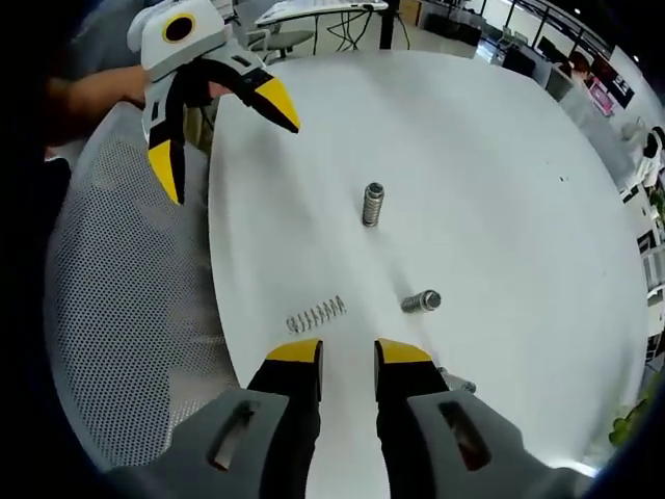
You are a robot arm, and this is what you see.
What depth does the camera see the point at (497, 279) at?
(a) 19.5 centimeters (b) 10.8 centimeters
(a) 19.5 centimeters
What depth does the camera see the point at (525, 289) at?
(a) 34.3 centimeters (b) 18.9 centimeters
(b) 18.9 centimeters
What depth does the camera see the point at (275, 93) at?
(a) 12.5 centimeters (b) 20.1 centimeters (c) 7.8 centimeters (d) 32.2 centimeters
(a) 12.5 centimeters
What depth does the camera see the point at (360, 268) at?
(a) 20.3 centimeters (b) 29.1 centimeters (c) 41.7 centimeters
(a) 20.3 centimeters
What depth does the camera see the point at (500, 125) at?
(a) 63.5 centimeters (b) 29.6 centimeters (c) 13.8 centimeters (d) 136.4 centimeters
(b) 29.6 centimeters
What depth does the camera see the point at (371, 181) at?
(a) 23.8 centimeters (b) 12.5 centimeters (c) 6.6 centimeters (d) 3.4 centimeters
(a) 23.8 centimeters
